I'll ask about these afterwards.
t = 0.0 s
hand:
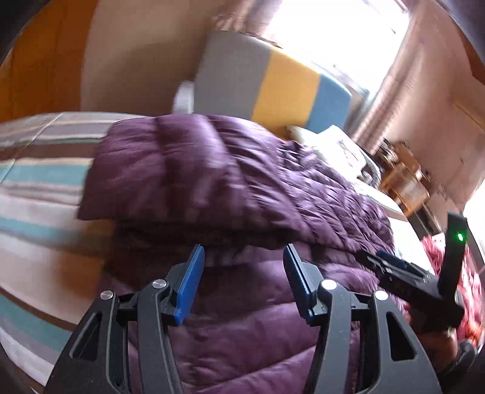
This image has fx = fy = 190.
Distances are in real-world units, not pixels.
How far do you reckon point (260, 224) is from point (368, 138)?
About 1.806 meters.
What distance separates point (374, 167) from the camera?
About 0.969 meters.
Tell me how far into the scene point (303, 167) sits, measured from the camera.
About 0.357 meters.
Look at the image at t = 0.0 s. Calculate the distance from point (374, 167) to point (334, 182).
About 0.920 meters.
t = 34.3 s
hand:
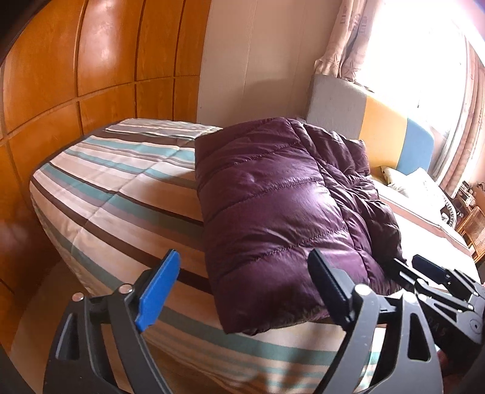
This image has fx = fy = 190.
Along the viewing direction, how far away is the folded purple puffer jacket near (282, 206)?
About 0.165 meters.
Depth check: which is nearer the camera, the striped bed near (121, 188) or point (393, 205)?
The striped bed near (121, 188).
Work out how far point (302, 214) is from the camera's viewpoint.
About 0.157 meters.
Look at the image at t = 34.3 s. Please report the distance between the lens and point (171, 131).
About 0.560 meters.
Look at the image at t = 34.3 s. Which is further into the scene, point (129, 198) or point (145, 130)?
Point (145, 130).
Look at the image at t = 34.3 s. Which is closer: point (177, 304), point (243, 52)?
Point (177, 304).
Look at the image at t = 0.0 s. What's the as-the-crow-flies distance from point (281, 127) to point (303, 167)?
About 0.845 meters.
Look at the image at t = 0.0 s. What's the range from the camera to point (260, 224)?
About 0.152 meters.
